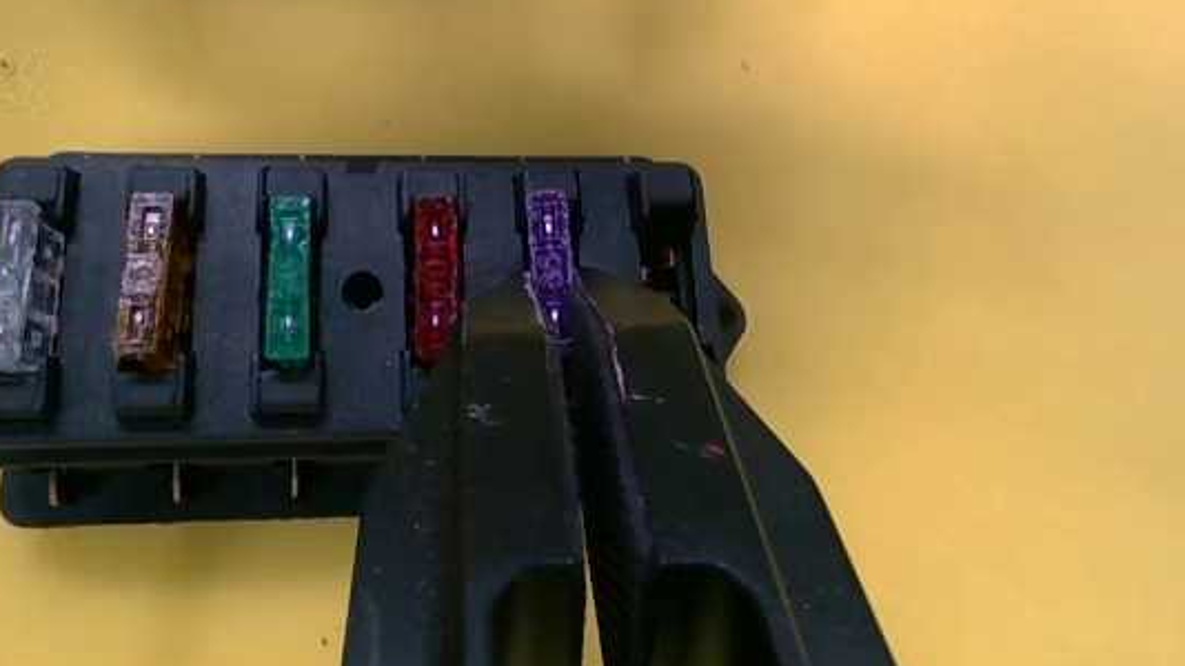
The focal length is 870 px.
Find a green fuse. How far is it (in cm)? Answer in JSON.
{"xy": [289, 214], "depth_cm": 10.7}
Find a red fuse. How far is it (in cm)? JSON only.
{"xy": [438, 214], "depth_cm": 11.0}
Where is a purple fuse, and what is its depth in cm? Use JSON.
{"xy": [547, 205], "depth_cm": 10.9}
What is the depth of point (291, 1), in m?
0.15
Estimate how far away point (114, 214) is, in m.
0.11
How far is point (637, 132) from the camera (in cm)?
14.8
